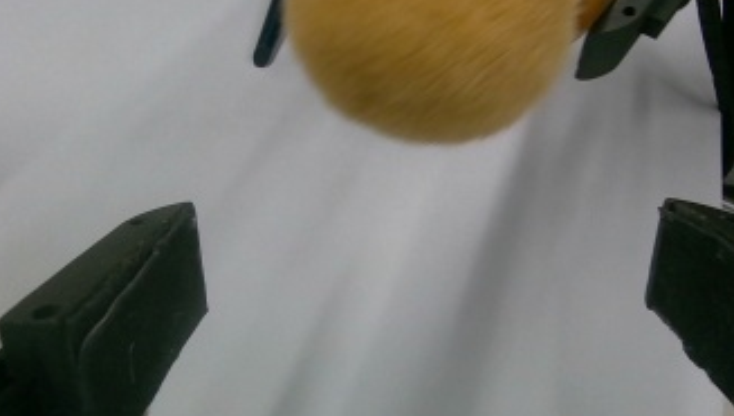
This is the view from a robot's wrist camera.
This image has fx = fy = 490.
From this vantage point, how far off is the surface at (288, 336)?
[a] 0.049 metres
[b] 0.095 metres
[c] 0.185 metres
[c] 0.185 metres

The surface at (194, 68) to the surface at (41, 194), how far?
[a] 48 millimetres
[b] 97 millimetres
[b] 97 millimetres

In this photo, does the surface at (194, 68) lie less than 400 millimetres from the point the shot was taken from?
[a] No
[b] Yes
[b] Yes

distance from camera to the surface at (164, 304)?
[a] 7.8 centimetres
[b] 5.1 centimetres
[a] 7.8 centimetres

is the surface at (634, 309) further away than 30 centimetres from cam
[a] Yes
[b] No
[b] No

